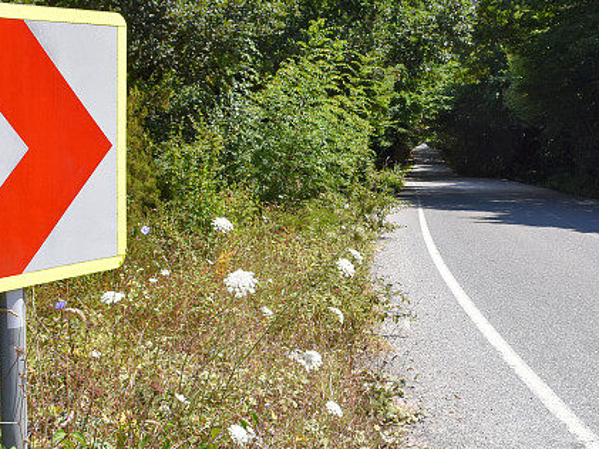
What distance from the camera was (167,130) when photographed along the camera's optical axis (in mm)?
9927

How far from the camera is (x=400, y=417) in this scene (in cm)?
437

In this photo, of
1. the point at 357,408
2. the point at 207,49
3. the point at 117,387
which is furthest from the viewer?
the point at 207,49

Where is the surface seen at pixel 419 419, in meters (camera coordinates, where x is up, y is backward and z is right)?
(-1.21, -4.45, 0.75)

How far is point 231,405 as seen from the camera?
3496 millimetres

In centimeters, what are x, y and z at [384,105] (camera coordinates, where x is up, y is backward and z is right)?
(264, -1573, 191)

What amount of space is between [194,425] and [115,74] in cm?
170

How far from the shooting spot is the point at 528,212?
58.3 ft

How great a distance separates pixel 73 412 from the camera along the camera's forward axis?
2847 millimetres

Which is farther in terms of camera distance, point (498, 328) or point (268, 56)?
point (268, 56)

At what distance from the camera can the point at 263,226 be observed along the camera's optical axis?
8.39 metres

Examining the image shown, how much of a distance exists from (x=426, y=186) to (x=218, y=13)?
22.4 metres

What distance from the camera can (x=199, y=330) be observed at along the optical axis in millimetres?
4472

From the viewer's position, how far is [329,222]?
9468 mm

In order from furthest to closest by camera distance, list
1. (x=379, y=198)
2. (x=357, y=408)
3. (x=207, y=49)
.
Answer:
(x=379, y=198)
(x=207, y=49)
(x=357, y=408)

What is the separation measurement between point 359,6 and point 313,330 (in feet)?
43.7

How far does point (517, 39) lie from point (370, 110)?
15441 mm

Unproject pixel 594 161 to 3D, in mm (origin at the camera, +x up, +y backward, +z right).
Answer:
(2483, -27090, 11606)

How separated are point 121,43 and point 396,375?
12.1ft

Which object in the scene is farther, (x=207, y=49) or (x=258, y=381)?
(x=207, y=49)

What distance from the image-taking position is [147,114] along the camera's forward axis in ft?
27.6

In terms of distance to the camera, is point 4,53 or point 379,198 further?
point 379,198

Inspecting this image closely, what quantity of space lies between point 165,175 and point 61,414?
17.0 ft
